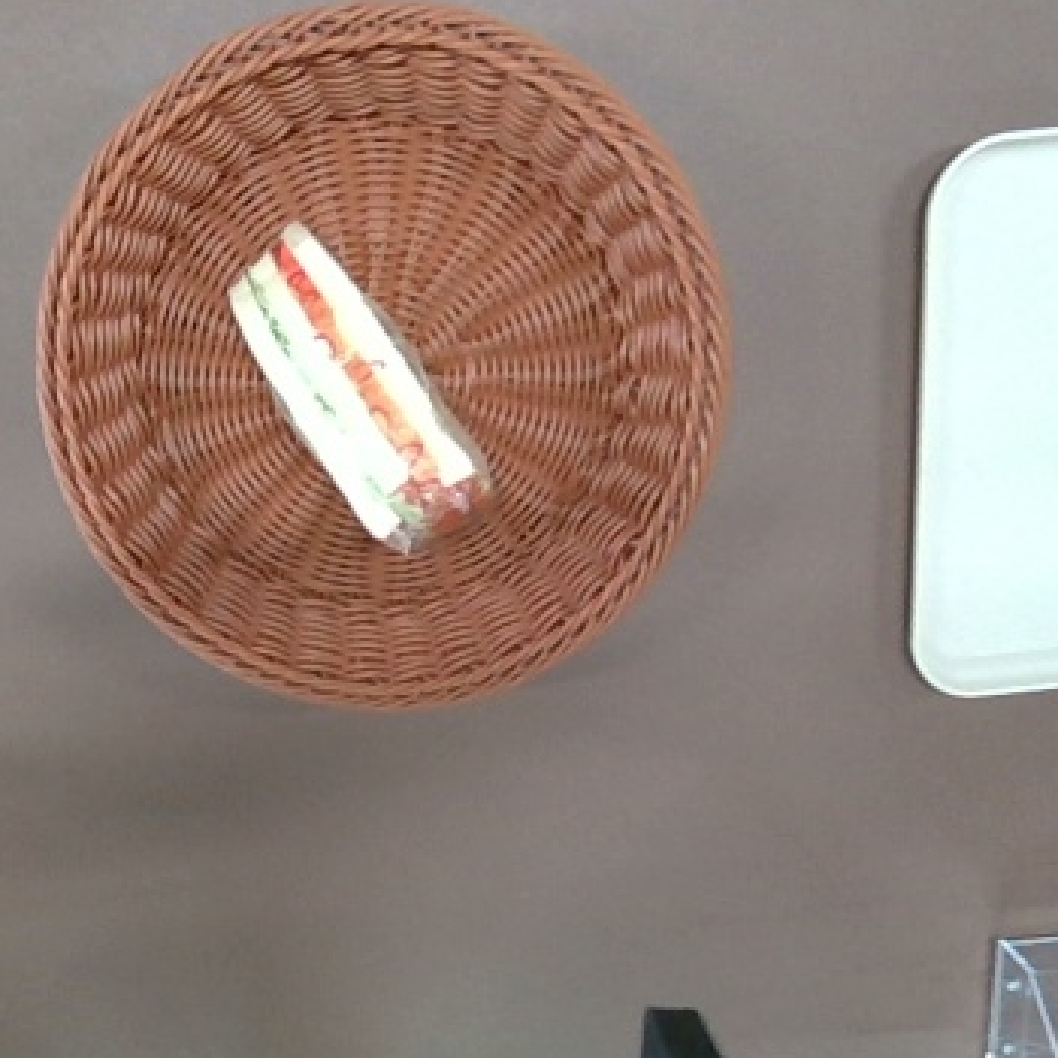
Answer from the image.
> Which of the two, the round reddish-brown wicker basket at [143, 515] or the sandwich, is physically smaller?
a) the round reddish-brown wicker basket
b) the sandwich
b
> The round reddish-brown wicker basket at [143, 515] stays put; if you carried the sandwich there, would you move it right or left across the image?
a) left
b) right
a
